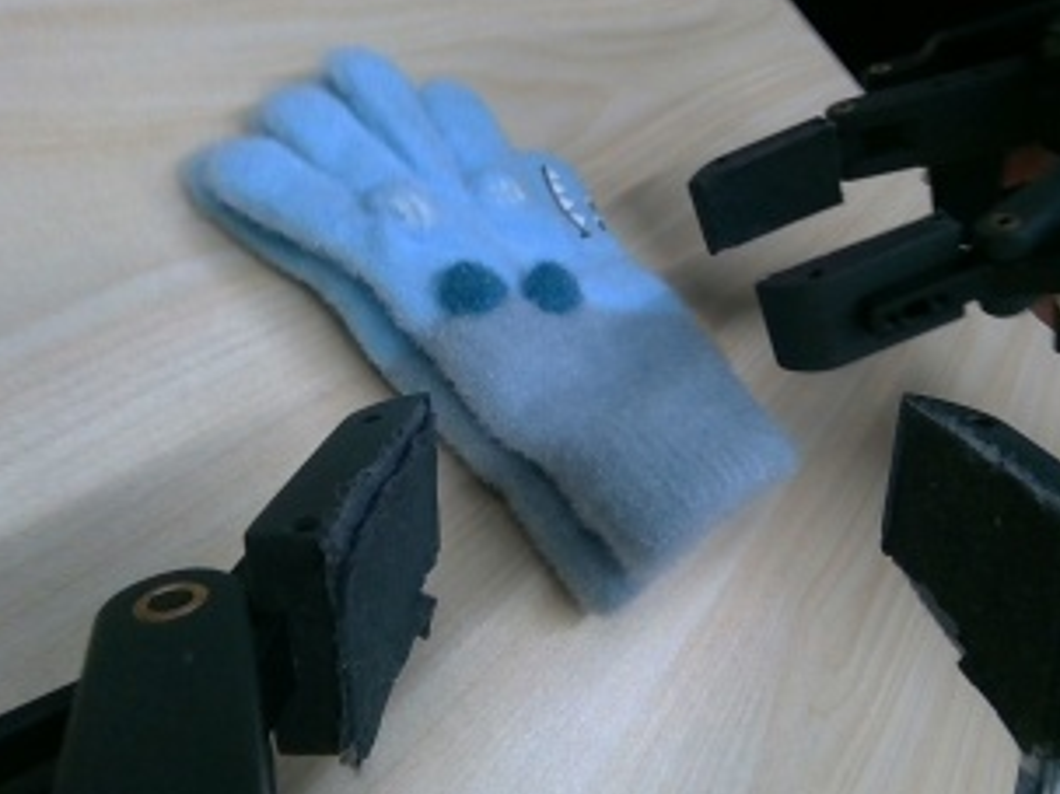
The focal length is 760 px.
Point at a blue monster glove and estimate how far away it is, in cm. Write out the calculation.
Location: (435, 225)
Endpoints: (291, 88), (709, 526)
Size in the image = √((709 − 291)² + (526 − 88)²) = 605 px
True size ≈ 12.6 cm
Distance = focal length × true size / size in the image = 760 × 12.6 / 605 = 15.8 cm
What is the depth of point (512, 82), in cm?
22.6
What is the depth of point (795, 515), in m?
0.211
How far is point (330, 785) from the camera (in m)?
0.116
